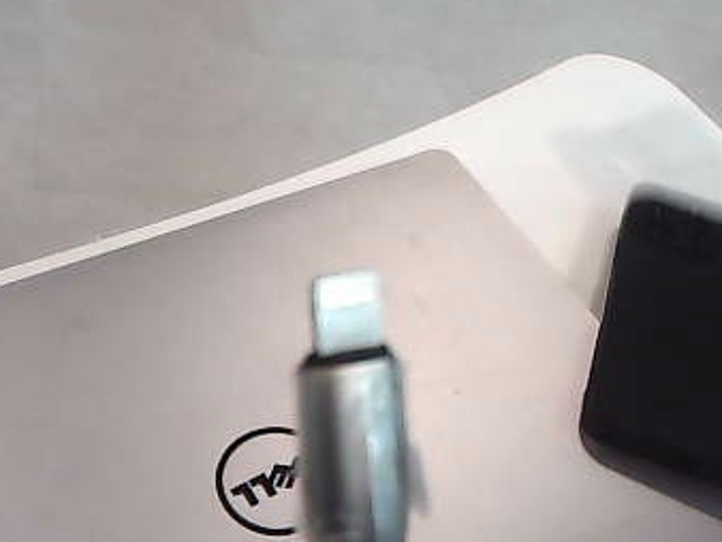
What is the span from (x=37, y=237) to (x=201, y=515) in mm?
985

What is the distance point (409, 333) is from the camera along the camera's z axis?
389 millimetres

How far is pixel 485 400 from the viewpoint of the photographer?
37.7 centimetres

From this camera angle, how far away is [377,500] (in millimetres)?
90

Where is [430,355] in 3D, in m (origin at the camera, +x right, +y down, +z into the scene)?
(0.028, 0.034, 0.385)

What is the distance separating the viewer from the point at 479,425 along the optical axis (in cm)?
36.9

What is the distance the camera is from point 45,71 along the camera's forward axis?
1.424 meters

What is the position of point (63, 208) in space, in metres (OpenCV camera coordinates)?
(-0.374, -0.081, 1.278)

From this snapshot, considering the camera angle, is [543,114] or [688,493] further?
[543,114]

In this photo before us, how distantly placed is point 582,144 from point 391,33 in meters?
1.192

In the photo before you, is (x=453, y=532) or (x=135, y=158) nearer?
(x=453, y=532)

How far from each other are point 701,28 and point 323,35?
0.812m

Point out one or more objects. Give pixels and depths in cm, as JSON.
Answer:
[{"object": "phone", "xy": [688, 338], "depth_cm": 41.5}, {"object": "plug", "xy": [347, 408], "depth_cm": 9.1}]

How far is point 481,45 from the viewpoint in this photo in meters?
1.696

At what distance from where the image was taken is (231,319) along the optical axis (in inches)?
14.80

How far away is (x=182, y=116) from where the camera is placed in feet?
4.688

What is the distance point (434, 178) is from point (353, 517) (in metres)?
0.369

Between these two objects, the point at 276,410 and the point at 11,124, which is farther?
the point at 11,124
